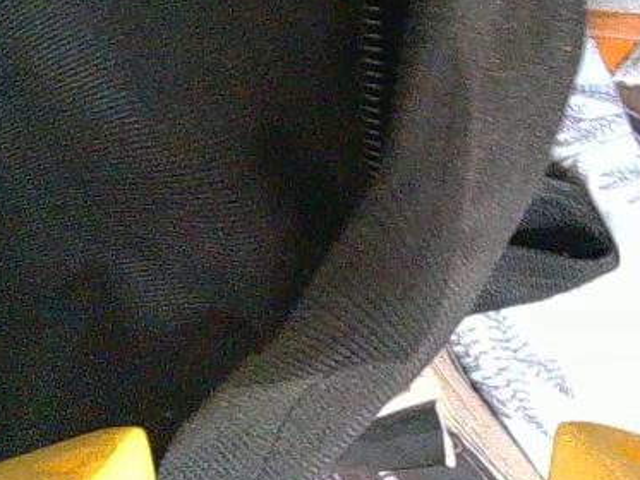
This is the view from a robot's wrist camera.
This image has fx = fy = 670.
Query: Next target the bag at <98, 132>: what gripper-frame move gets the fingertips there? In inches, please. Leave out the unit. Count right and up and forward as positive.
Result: [-2.5, 0.6, 3.7]
